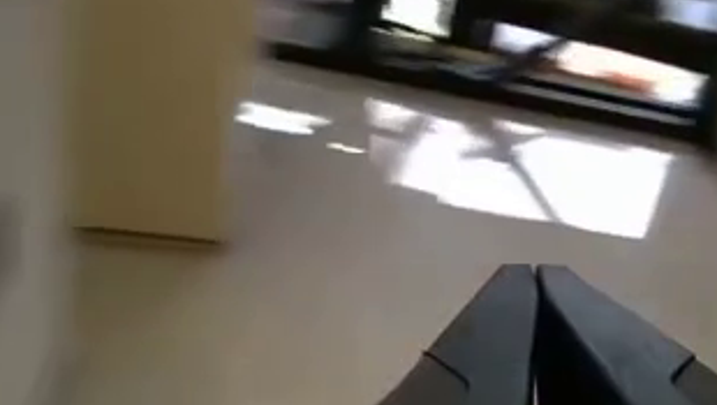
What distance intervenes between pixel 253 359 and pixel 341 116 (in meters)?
0.30

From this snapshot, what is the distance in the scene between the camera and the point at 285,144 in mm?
554

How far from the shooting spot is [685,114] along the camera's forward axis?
29.69 inches

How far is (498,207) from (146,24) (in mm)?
265

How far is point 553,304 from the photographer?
87mm

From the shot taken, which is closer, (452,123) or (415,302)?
(415,302)

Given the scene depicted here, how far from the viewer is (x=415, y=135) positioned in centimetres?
60.5

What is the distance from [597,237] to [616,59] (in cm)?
36.5

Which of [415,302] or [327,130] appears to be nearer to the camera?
[415,302]

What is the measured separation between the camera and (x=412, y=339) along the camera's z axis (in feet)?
1.25

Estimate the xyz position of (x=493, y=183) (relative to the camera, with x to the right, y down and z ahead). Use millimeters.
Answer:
(101, -14, 548)

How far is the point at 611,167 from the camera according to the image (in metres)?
0.61

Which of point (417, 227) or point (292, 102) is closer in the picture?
point (417, 227)

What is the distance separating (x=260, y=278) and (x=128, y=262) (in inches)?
2.64

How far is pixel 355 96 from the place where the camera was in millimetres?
661

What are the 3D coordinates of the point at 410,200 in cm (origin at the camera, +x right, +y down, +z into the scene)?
(3.6, -0.2, 50.5)

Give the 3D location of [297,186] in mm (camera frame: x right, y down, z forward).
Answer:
(-38, -11, 499)

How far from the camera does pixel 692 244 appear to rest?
1.679ft

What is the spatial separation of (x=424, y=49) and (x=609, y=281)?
1.284 ft

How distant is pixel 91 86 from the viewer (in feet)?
1.25

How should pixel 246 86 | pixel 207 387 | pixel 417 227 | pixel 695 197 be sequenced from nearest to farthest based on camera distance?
pixel 207 387, pixel 246 86, pixel 417 227, pixel 695 197

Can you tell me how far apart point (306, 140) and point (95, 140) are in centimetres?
19.4

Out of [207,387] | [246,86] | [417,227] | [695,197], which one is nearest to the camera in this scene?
[207,387]
